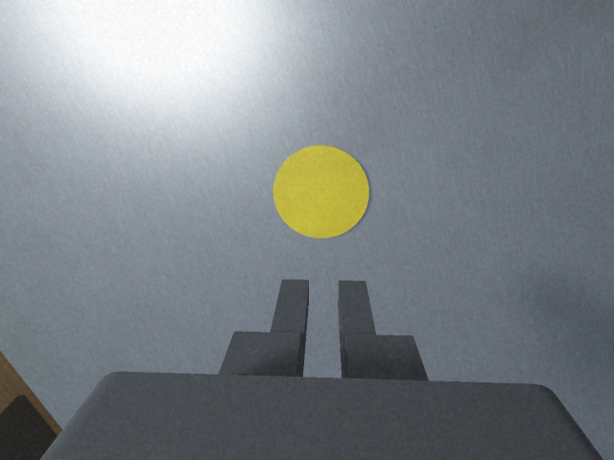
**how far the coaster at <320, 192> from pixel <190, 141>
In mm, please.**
about 133 millimeters

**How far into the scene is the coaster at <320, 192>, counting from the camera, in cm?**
about 37.7 centimeters

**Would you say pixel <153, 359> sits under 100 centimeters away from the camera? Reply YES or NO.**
YES

